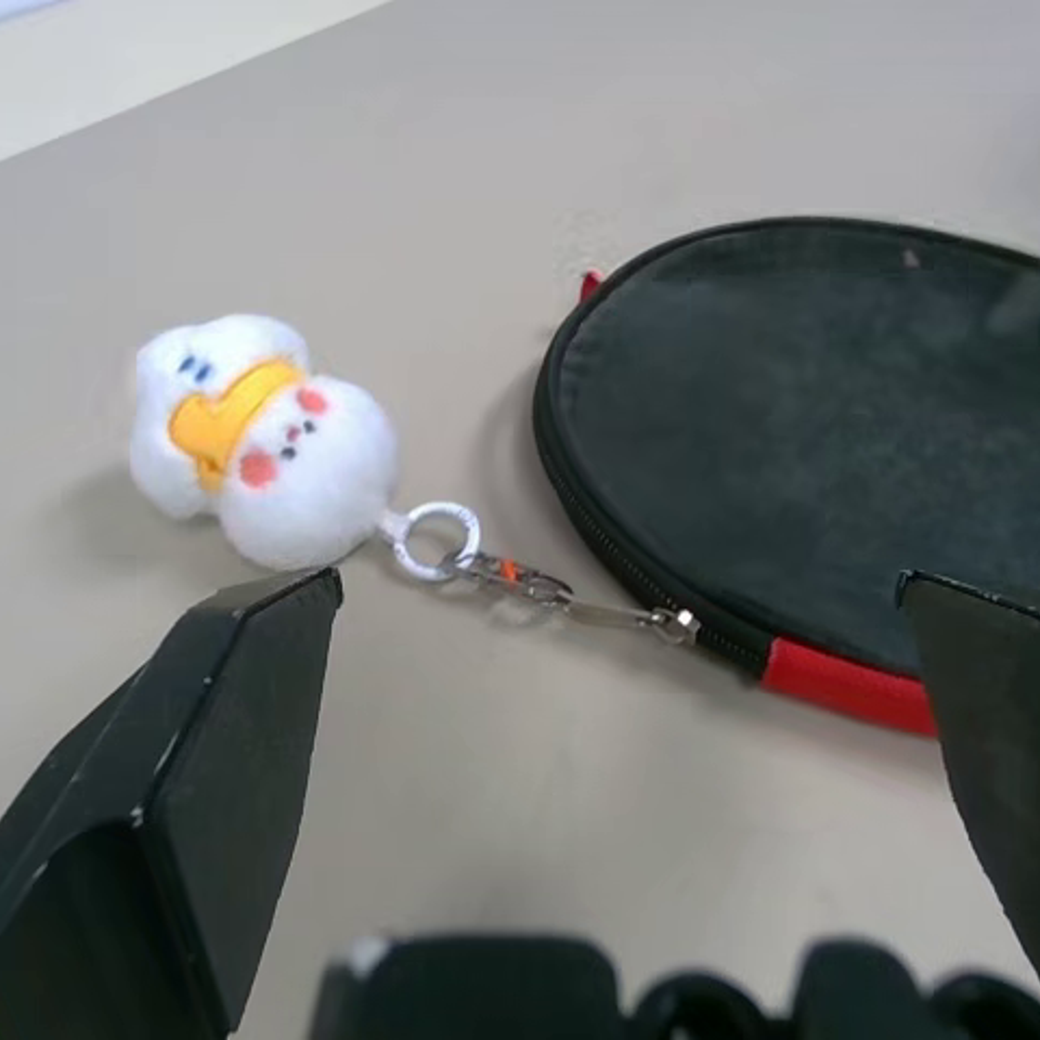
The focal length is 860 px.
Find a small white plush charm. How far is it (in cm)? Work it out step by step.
Location: (280, 449)
Edge pixels: (143, 347), (365, 537)
Size in pixels = sqrt((365 - 143)**2 + (537 - 347)**2) = 292 px
Actual size ~ 6.8 cm
Distance = focal length * actual size / size in pixels = 860 * 6.8 / 292 = 20.0 cm
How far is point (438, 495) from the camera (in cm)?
23.0
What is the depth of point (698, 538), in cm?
20.1
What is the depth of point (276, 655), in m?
0.081
